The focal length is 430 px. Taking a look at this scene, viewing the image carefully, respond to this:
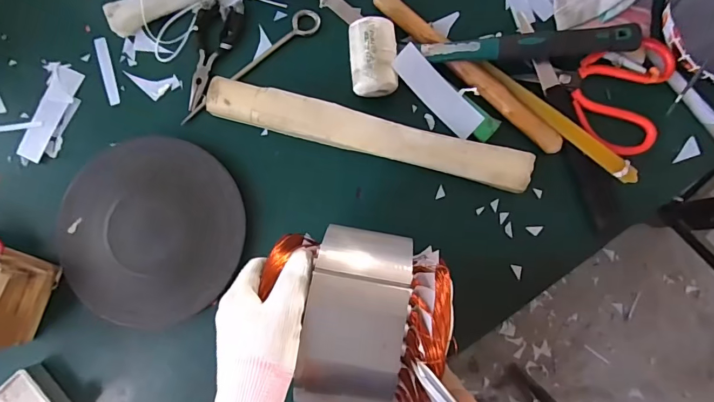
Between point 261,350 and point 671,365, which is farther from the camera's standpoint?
point 671,365

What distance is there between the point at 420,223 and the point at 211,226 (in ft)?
0.72

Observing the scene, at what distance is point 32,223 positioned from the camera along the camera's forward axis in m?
0.47

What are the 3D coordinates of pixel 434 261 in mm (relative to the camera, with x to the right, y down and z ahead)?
(64, 50, 351)

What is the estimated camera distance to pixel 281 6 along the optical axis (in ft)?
1.57

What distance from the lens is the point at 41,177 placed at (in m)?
0.47

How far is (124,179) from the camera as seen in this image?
0.46 metres

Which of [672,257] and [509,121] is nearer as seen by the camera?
[509,121]

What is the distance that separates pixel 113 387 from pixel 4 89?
1.157ft

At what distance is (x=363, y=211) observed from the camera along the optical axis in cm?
46.0

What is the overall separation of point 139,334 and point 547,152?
18.37 inches

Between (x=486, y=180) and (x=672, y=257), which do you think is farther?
(x=672, y=257)

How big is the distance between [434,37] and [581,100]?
0.17 meters

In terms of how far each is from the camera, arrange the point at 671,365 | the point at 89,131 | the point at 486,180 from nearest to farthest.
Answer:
the point at 486,180
the point at 89,131
the point at 671,365

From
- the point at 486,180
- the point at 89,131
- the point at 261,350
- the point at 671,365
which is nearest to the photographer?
the point at 261,350

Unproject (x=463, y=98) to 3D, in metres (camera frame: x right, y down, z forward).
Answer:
(0.109, -0.106, 0.441)

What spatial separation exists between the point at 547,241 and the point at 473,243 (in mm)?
74

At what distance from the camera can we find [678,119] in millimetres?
439

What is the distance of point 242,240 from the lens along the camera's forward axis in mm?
443

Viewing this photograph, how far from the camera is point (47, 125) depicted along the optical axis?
473 millimetres

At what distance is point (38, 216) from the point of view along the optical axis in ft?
1.53

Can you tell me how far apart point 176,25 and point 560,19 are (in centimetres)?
41.9

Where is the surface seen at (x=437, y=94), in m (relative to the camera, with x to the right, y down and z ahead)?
(0.083, -0.109, 0.438)
